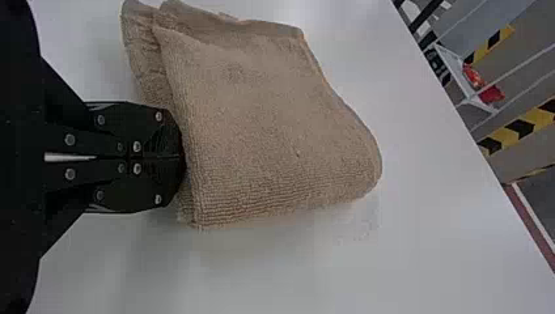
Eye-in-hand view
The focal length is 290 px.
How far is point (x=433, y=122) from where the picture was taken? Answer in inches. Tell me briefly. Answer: 17.6 inches from the camera.
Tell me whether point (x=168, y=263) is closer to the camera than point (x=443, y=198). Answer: Yes.
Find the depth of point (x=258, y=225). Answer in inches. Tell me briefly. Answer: About 8.4 inches from the camera.
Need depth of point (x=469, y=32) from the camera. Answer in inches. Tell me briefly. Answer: Estimated at 81.4 inches.
